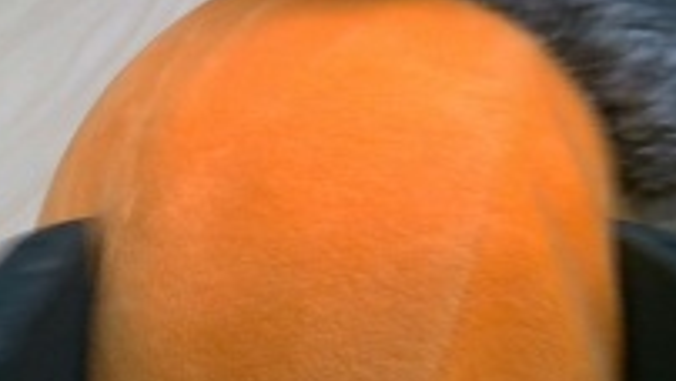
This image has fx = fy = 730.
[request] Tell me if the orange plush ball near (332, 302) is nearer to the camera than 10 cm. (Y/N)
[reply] Y
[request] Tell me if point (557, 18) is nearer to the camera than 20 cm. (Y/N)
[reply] Y
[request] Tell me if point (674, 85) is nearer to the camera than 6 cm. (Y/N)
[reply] N
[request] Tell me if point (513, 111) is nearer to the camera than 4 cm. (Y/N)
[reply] N
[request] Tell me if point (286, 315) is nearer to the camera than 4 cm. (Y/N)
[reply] N
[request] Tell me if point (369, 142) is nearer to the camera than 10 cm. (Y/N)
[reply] Y
